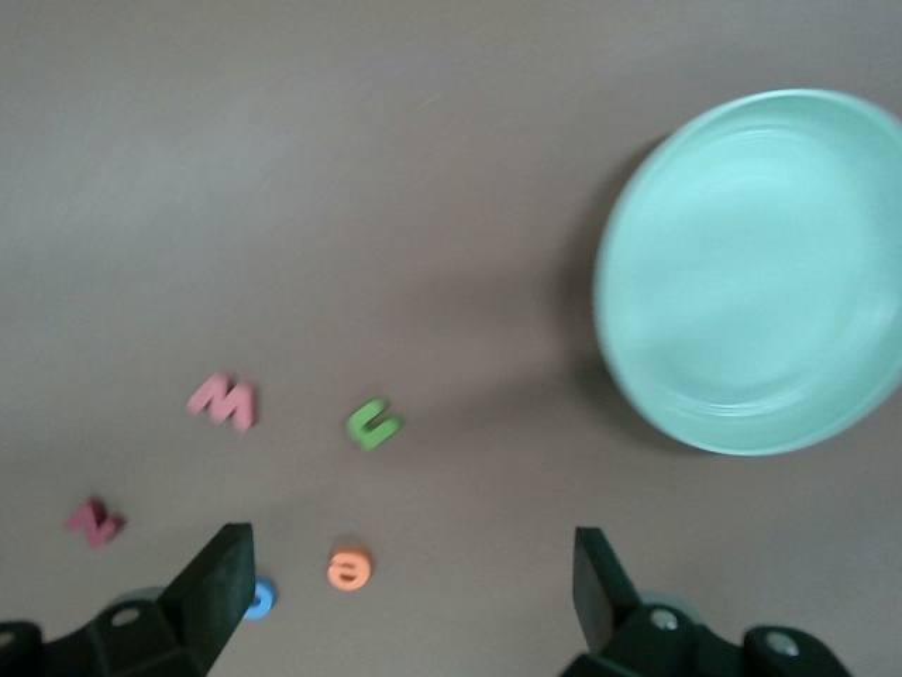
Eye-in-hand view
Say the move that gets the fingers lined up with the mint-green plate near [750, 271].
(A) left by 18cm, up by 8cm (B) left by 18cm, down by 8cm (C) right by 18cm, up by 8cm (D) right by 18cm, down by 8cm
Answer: (C)
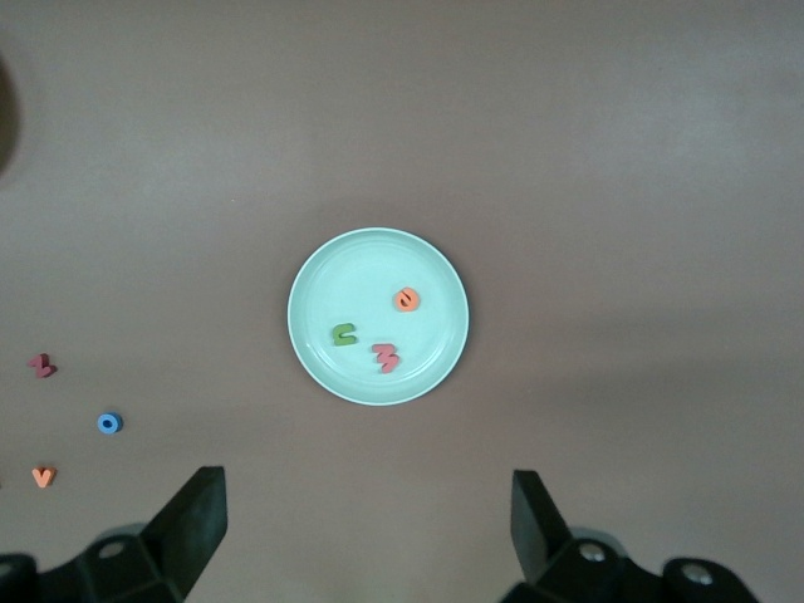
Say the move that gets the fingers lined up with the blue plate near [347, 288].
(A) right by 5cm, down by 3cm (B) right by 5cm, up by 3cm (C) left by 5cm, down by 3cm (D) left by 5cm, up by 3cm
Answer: (D)
